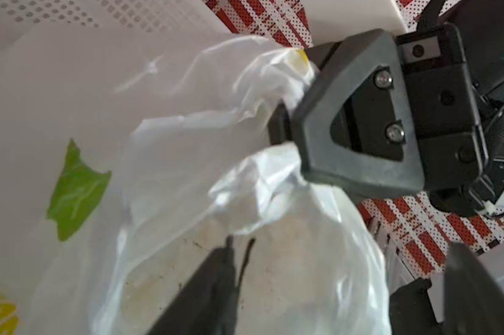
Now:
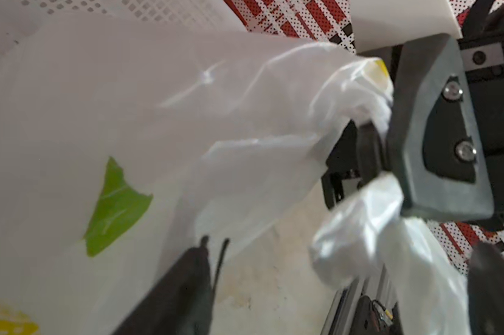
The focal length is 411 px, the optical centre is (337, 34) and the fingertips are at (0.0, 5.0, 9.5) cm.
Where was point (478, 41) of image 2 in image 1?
[418, 36]
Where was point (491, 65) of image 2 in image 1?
[429, 57]
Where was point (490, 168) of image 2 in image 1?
[423, 149]
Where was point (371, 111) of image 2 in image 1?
[284, 92]
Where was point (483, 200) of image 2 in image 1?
[410, 176]
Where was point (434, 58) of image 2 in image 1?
[362, 49]
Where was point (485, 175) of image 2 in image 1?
[416, 154]
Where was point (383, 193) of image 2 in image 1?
[278, 157]
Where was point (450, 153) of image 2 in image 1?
[381, 135]
